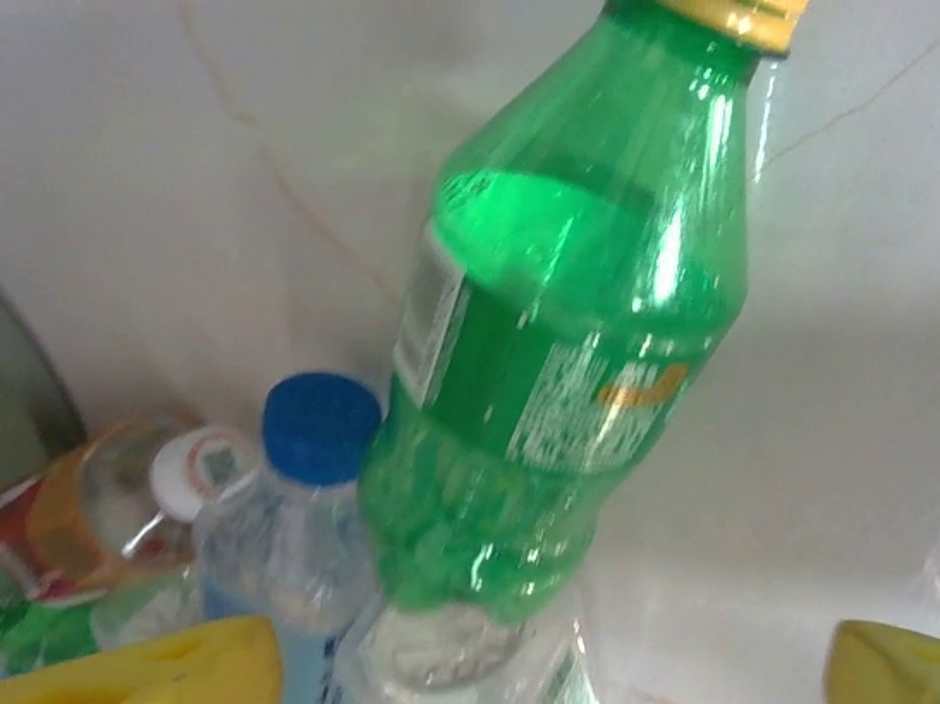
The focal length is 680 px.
(1) If the white cap at pixel <203, 462> tows the green bottle at pixel <578, 287> behind it, which way is the pair heading in the image, left or right?
Solution: Left
(2) Switching sharp focus from the green bottle at pixel <578, 287> to the white cap at pixel <203, 462>, should the focus distance move nearer or farther?
Solution: Farther
(3) To wedge a folded napkin into the gap between the white cap at pixel <203, 462> and the green bottle at pixel <578, 287>, which side of the green bottle at pixel <578, 287> should it go against, from the camera's view: left or right?
Solution: Left
(4) Sweeping your gaze down the frame from its upper edge, which would you notice first, the white cap at pixel <203, 462> or the green bottle at pixel <578, 287>?
Solution: The green bottle
